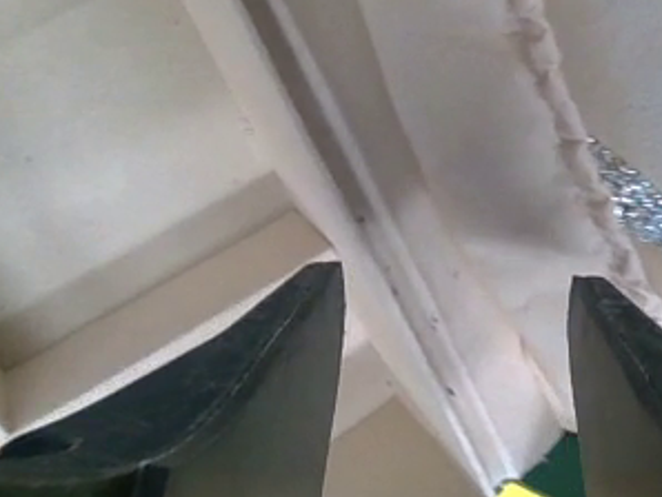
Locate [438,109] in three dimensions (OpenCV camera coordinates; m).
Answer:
(0.019, -0.025, 0.154)

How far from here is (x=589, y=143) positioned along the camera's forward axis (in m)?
0.14

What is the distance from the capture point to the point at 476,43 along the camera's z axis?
0.452 ft

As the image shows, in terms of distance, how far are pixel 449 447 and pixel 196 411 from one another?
143 millimetres

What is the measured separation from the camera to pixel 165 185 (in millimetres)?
218

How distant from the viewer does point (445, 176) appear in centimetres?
16.8

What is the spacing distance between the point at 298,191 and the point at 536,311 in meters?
0.07

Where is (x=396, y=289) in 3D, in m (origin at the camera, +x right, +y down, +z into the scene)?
(0.014, 0.009, 0.185)

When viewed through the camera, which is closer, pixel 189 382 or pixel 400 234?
pixel 189 382

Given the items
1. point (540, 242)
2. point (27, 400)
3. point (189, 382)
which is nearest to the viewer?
point (189, 382)

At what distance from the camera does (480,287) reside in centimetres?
19.1

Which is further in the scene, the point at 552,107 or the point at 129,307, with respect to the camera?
the point at 129,307

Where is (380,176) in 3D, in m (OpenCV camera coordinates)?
(0.010, -0.014, 0.174)

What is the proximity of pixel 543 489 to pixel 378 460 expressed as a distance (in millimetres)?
48

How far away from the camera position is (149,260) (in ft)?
0.73

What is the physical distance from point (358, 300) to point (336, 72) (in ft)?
0.24

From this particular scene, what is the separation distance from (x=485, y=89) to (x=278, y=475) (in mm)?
72

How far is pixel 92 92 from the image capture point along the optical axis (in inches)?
8.09

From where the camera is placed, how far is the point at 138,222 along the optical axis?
219 mm

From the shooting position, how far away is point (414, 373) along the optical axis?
211 mm

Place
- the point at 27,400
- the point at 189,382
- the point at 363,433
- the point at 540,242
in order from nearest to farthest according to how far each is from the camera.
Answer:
the point at 189,382 → the point at 540,242 → the point at 27,400 → the point at 363,433

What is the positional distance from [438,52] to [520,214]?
36mm

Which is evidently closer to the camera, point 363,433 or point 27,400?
point 27,400
